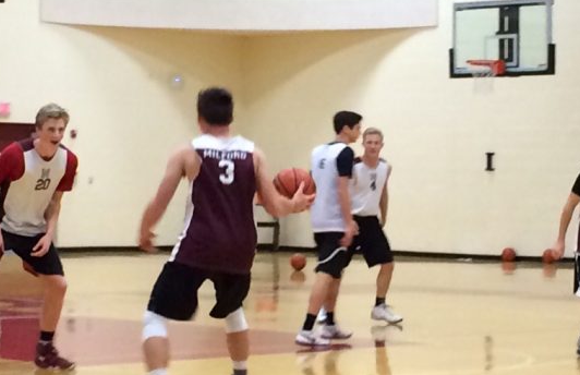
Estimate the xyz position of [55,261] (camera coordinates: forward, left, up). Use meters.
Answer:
(10.61, 1.81, -0.57)

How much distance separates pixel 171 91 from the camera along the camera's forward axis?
1258 inches

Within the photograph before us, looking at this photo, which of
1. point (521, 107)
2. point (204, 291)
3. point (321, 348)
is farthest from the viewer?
point (521, 107)

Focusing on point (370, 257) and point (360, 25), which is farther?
point (360, 25)

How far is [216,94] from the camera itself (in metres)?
8.02

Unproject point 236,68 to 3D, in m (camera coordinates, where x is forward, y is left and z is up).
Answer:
(33.00, 1.30, 2.87)

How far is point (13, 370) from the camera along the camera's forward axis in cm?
1045

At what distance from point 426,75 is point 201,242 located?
22.4m

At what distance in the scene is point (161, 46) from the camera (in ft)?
104

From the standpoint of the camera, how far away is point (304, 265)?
25.0 m

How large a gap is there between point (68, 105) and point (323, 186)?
18.5 metres

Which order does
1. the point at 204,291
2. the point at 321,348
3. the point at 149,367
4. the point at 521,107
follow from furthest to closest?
the point at 521,107
the point at 204,291
the point at 321,348
the point at 149,367

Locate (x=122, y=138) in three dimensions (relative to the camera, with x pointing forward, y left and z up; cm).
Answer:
(3127, 380, 110)

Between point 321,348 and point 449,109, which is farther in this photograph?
point 449,109

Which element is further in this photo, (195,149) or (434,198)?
(434,198)

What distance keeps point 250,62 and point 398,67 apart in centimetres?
431

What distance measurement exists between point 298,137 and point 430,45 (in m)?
4.10

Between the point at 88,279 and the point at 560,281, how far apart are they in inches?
299

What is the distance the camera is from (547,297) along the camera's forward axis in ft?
62.5

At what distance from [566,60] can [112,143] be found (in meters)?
10.2

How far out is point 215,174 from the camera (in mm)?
7981

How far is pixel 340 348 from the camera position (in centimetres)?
1225

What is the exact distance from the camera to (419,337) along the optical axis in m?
13.3
